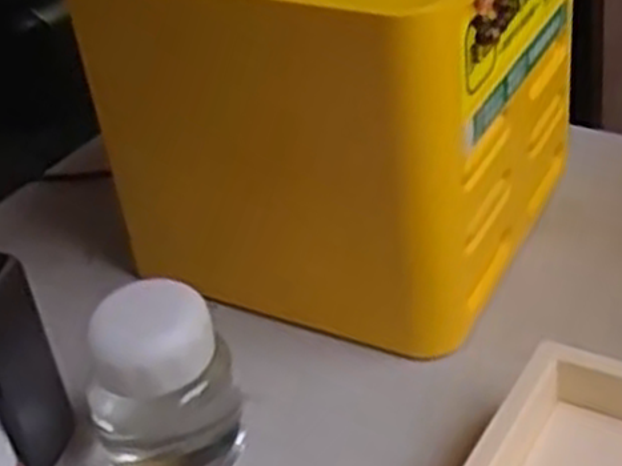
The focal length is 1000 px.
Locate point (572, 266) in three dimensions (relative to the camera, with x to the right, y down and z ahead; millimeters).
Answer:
(174, 23, 654)

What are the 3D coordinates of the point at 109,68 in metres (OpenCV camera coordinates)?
(-0.117, -0.097, 0.593)

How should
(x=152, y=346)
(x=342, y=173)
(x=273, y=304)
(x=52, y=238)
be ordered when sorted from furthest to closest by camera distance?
(x=52, y=238), (x=273, y=304), (x=342, y=173), (x=152, y=346)

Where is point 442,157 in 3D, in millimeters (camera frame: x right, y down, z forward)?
(73, -41, 543)

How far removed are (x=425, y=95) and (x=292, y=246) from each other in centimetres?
14.6

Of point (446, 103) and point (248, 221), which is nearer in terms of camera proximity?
point (446, 103)

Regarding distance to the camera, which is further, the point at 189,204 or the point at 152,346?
the point at 189,204

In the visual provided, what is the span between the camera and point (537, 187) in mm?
695

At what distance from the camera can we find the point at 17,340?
0.53m

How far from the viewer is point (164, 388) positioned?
1.637 ft

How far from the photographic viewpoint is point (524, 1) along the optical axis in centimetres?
58.0

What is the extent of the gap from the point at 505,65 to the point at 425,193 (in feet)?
0.29

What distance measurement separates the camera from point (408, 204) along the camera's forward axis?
0.56 metres

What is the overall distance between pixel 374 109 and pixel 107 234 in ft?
1.02

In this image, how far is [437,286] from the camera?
59.0cm

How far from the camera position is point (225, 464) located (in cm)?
55.7

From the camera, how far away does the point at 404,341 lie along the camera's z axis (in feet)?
1.99

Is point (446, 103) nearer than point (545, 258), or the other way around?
point (446, 103)

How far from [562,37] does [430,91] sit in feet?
0.63

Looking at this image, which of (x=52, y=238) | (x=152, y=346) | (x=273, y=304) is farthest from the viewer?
(x=52, y=238)

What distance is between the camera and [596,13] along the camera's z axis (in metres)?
1.75

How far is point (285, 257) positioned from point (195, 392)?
0.13m

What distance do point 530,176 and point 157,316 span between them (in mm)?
289
